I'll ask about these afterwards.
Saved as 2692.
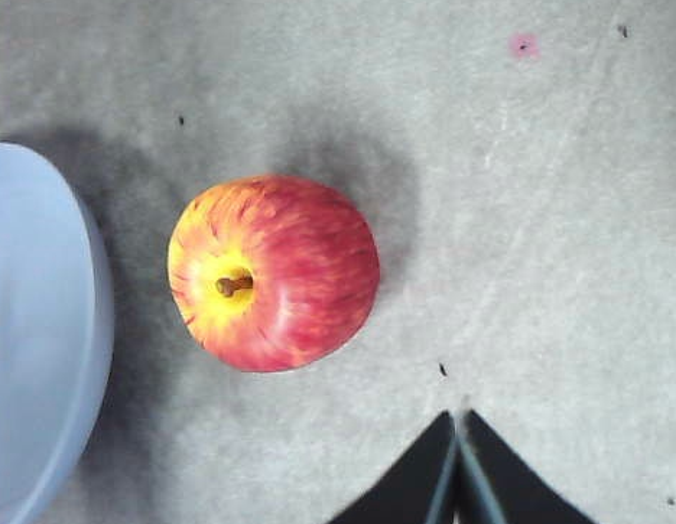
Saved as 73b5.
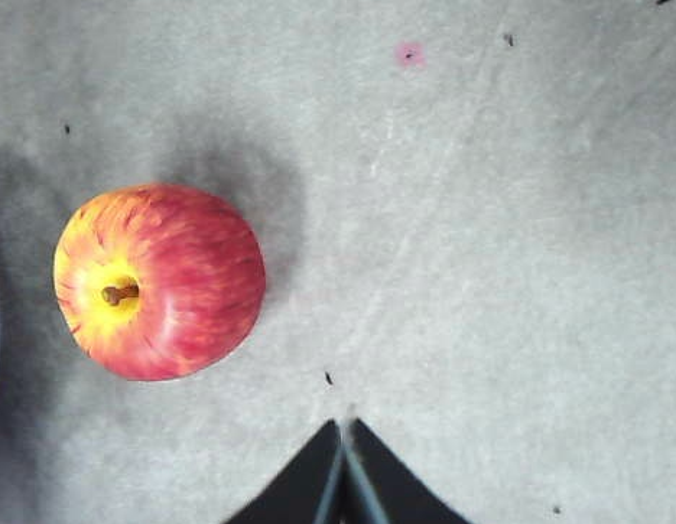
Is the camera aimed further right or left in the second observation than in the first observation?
Right.

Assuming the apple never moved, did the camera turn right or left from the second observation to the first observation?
Left.

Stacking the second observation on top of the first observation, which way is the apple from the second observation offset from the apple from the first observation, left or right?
Left.

